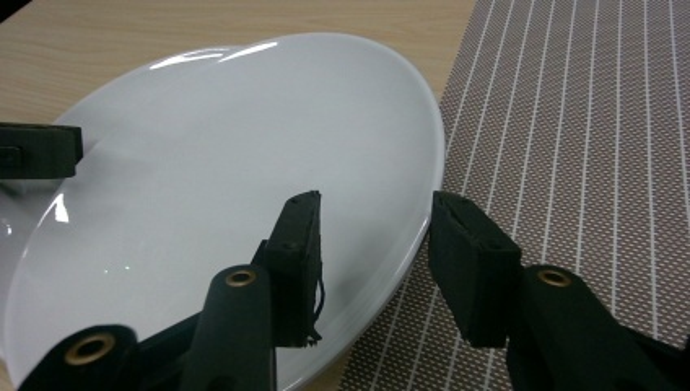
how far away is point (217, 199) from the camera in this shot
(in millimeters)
181 mm
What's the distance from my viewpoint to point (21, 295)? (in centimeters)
16.4 cm
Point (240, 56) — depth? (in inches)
8.3 in
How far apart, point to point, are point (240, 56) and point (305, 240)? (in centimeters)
17.6 cm
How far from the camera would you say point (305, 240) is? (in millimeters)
72 mm
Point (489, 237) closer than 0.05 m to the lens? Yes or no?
no
